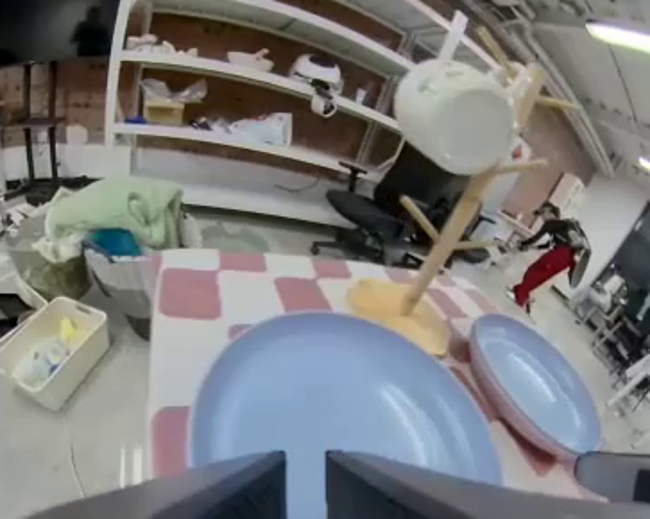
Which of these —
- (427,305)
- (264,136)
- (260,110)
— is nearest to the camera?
(427,305)

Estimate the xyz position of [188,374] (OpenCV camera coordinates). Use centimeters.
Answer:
(-10.6, 8.6, 17.9)

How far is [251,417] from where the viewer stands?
167 millimetres

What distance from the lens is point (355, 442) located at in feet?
0.582

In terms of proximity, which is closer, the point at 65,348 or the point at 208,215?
the point at 65,348

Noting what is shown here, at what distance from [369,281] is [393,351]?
14.9cm

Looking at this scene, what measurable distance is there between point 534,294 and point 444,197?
2811mm

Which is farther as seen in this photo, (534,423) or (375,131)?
(375,131)

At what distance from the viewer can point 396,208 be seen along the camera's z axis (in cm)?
184.5

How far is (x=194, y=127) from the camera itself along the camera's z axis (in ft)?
5.282

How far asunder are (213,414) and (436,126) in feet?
0.906

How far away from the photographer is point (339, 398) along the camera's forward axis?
0.689 ft

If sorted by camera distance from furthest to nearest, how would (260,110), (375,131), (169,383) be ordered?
(375,131)
(260,110)
(169,383)

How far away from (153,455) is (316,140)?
2581mm

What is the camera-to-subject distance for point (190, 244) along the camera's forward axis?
0.911 meters

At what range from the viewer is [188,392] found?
0.166 meters

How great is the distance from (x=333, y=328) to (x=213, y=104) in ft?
7.536

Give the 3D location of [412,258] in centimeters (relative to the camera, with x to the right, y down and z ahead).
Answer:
(76.0, -2.3, 231.2)

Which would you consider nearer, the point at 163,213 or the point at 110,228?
the point at 110,228

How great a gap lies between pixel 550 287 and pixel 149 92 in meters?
6.195

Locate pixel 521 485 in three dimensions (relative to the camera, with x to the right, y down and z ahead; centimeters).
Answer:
(20.8, 21.5, 17.5)

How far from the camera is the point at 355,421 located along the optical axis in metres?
0.195

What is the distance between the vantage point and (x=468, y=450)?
0.180m
